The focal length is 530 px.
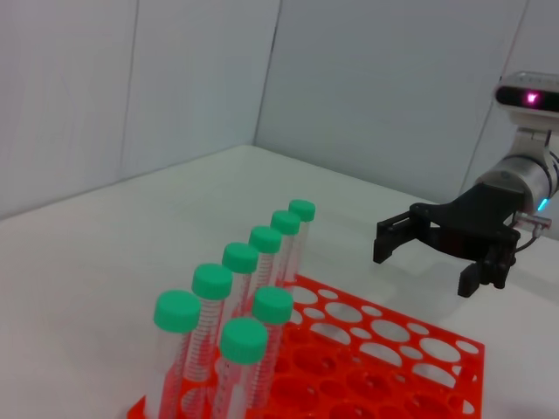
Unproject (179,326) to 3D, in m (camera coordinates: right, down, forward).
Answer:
(-0.044, 0.054, 0.252)

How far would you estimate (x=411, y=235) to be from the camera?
504 millimetres

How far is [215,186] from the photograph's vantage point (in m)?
0.75

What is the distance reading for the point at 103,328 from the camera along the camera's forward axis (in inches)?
16.26

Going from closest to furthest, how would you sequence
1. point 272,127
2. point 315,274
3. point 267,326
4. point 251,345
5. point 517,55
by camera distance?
point 251,345 < point 267,326 < point 315,274 < point 517,55 < point 272,127

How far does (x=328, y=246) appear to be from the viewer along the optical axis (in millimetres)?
646

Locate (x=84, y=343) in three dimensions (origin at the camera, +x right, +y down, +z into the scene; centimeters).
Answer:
(-13.8, 9.7, 39.2)

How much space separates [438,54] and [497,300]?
429 mm

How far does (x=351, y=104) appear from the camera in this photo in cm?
92.0

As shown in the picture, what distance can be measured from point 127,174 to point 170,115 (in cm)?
10.4

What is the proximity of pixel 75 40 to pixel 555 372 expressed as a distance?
556 millimetres

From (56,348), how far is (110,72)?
0.33 meters

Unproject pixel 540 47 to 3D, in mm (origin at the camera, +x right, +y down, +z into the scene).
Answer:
(400, -247, 806)

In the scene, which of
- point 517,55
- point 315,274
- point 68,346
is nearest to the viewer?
point 68,346

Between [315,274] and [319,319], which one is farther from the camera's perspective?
[315,274]

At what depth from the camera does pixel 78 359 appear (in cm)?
37.6

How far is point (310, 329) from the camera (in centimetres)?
37.6

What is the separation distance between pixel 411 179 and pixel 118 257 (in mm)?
573

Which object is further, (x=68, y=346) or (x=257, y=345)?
(x=68, y=346)

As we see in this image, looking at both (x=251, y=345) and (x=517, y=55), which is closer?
(x=251, y=345)

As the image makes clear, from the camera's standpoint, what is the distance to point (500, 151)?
86.6 cm

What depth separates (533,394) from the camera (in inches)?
17.87

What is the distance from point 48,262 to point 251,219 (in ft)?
0.86
